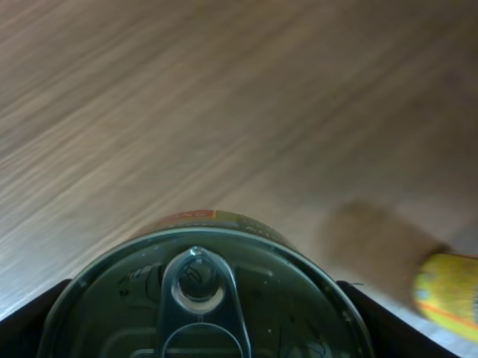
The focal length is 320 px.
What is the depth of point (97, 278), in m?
0.080
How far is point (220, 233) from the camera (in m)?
0.081
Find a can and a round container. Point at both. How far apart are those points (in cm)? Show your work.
Can: pixel (470, 287), depth: about 19.7 cm
Round container: pixel (202, 289), depth: about 8.0 cm
Offset in the image plane: about 16.9 cm
Depth offset = 19.7 - 8.0 = 11.7 cm
Total distance = sqrt(offset in the image plane^2 + depth offset^2) = sqrt(16.9^2 + 11.7^2) = 20.6 cm
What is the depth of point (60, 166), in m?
0.237
